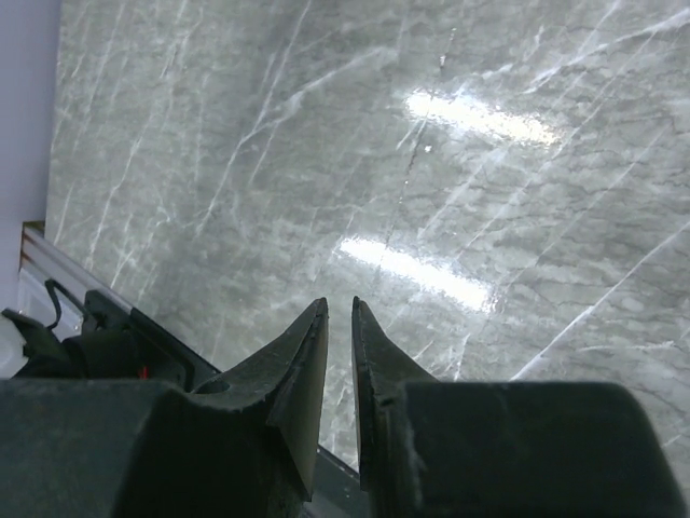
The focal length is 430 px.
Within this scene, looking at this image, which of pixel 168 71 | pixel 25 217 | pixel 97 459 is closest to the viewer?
pixel 97 459

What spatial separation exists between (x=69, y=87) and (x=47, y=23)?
0.11 m

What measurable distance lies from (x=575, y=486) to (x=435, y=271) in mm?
263

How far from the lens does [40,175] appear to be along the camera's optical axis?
600 mm

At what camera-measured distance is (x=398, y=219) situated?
11.77 inches

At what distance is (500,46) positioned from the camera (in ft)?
0.83

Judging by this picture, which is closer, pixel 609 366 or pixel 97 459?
pixel 97 459

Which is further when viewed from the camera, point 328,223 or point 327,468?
point 327,468

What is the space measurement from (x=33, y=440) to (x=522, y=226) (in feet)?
0.85

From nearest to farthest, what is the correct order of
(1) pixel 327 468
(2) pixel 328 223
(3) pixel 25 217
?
(2) pixel 328 223 → (1) pixel 327 468 → (3) pixel 25 217

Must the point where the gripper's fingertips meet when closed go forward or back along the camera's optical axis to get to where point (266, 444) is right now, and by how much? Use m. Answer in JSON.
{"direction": "back", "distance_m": 0.091}

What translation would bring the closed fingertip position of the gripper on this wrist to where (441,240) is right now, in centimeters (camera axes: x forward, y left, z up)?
(13.5, -6.4, 3.0)

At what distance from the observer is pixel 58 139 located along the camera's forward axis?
1.769ft

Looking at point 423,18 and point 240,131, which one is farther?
point 240,131

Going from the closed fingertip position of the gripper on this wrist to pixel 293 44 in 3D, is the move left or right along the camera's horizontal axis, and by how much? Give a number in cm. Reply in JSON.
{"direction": "left", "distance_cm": 4.2}

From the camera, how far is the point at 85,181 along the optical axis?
0.51 meters

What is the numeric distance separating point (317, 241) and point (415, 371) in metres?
0.26

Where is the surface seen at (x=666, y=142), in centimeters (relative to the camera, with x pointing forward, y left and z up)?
(21.5, -16.1, 5.9)

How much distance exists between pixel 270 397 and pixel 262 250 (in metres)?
0.31

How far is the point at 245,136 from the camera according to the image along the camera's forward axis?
36.8 cm

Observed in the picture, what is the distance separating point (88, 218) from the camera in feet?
1.70

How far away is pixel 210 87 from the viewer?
15.14 inches

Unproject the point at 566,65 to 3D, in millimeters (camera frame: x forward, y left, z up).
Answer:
(236, -119, 108)

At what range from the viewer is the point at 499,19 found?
25.2 cm

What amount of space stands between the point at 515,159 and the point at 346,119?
0.414 ft

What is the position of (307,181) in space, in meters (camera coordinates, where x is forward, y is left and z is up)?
(0.338, 0.037, 0.060)

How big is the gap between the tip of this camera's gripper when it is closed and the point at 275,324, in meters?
0.23
